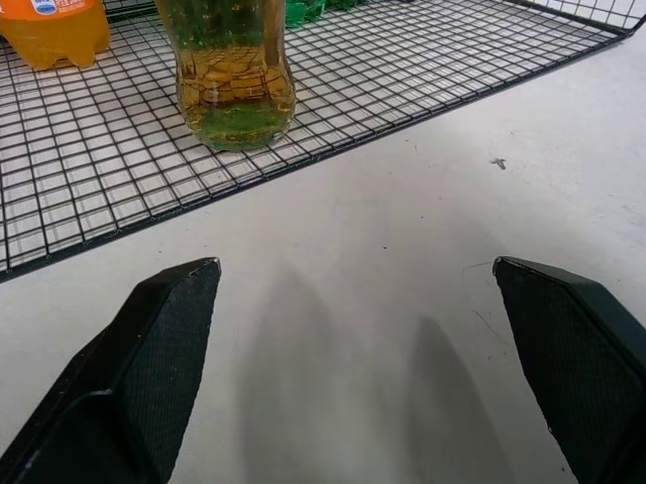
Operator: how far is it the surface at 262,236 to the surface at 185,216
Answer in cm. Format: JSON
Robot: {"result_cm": 3.5}
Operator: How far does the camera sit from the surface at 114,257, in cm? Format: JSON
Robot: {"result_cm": 14.5}
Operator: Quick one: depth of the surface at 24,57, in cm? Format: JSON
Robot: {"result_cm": 24.8}
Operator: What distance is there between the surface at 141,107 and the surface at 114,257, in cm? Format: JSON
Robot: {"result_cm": 12.0}
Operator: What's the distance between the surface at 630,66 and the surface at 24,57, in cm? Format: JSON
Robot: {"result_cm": 38.9}
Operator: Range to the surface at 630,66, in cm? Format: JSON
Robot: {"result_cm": 26.0}
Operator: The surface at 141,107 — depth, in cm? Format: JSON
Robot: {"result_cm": 22.7}
